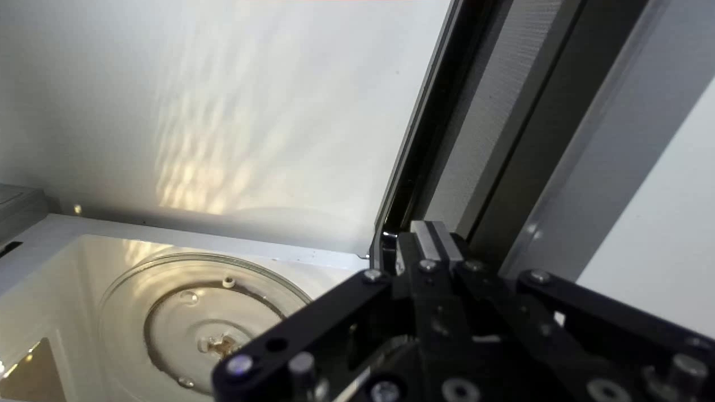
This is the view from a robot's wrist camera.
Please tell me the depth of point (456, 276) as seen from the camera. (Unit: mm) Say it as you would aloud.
one hundred twenty-five millimetres
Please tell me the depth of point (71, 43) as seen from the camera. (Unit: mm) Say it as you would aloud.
three hundred forty-six millimetres
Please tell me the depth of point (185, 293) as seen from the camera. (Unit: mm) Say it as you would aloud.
four hundred sixteen millimetres
